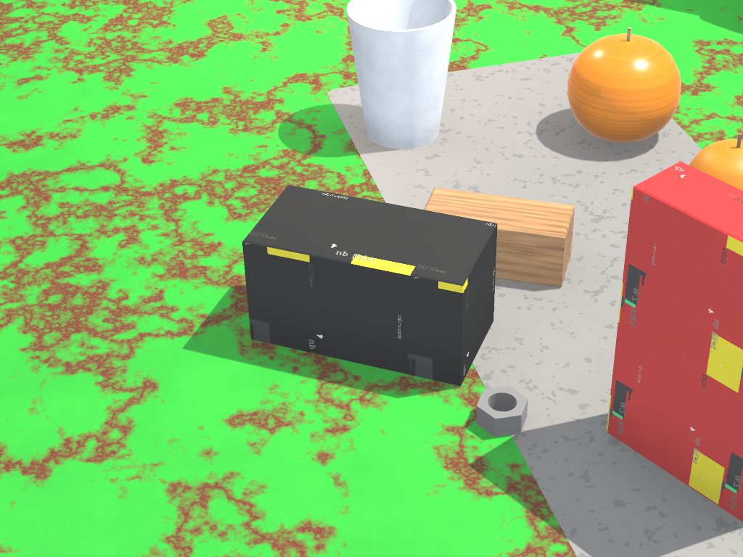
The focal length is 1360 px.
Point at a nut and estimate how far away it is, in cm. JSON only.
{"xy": [498, 404], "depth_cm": 76.7}
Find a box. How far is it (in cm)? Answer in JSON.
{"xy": [371, 283], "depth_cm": 76.8}
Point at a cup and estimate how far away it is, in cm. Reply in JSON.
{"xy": [401, 67], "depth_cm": 96.5}
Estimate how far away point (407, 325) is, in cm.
77.6
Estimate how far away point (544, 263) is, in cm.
85.8
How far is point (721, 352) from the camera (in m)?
0.658
